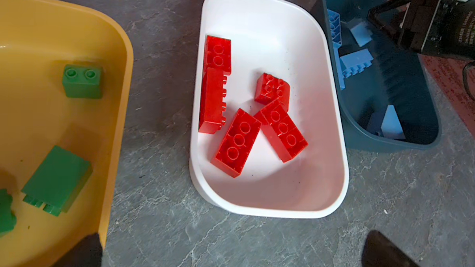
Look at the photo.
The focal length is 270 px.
If you extend the line from the green brick at (55, 185) through the blue lego at (383, 126) beyond the blue lego at (383, 126), does it keep heading right or left horizontally? -> right
To crop this photo so the green brick at (55, 185) is cut out but the blue lego at (383, 126) stays in, which side should be trimmed: left or right? -> left
